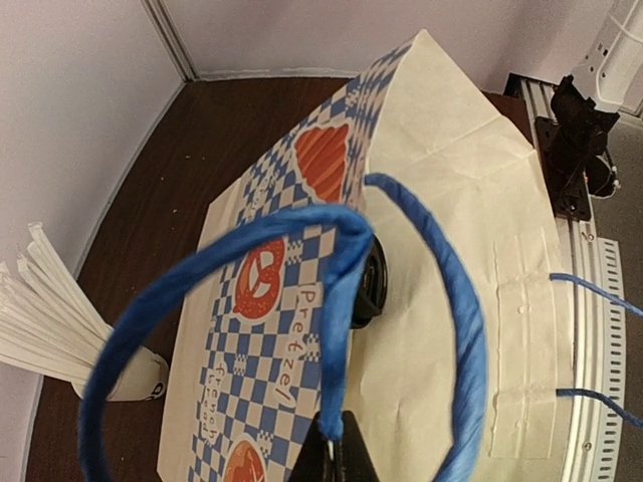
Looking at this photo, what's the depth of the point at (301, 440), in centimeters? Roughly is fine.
12 cm

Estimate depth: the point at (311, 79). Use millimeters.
584 mm

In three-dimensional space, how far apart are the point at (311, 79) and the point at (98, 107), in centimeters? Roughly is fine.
41 cm

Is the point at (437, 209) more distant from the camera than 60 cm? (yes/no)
No

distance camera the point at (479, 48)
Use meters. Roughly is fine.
0.50 m

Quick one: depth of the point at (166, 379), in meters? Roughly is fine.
0.37 m

